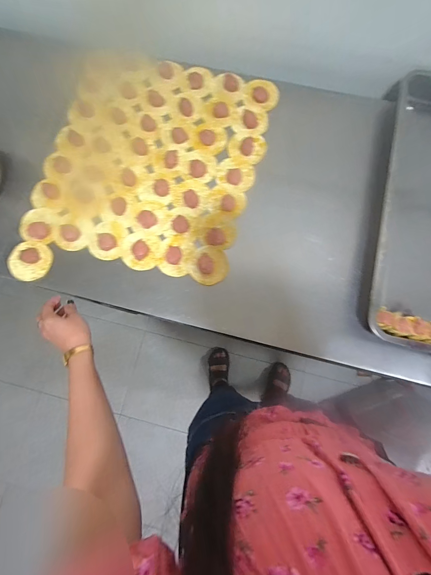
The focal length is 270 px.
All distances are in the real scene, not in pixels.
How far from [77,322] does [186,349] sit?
33.53 inches

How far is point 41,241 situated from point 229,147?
1.471 feet

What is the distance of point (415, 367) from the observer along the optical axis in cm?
50.0

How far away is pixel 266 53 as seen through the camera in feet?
2.634

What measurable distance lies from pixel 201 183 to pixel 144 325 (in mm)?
854

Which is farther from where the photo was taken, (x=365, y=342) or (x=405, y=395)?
(x=405, y=395)

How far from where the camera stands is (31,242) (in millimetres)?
544

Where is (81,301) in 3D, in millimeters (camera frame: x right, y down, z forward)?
(-592, 62, 1179)

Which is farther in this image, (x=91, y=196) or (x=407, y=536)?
(x=91, y=196)

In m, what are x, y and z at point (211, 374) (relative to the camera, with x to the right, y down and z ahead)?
(-0.018, 0.395, 1.211)

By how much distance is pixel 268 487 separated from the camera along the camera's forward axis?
191 millimetres

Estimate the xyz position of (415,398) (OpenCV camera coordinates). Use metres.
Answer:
(0.756, 0.422, 1.007)

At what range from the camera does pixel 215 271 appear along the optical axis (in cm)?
53.0

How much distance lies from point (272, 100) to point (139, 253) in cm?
46.9

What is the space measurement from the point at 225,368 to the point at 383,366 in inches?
30.57

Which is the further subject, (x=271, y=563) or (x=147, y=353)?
(x=147, y=353)

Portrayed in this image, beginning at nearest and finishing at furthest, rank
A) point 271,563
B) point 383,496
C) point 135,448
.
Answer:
point 271,563 → point 383,496 → point 135,448

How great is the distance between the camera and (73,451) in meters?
0.330

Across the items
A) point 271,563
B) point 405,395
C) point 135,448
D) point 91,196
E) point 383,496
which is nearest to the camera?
point 271,563

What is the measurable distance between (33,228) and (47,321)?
0.231 meters

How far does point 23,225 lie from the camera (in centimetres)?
54.7

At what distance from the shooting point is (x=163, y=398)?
1.226 m

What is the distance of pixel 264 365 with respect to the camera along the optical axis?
125.7 cm
